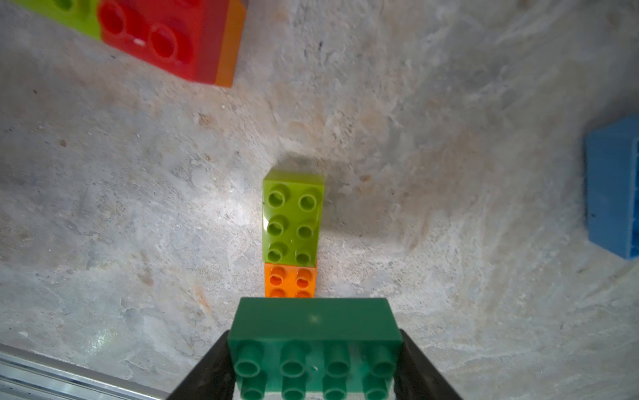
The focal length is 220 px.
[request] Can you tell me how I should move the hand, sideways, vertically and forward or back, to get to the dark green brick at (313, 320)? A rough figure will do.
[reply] Right 0.00 m, then up 0.02 m, then back 0.01 m
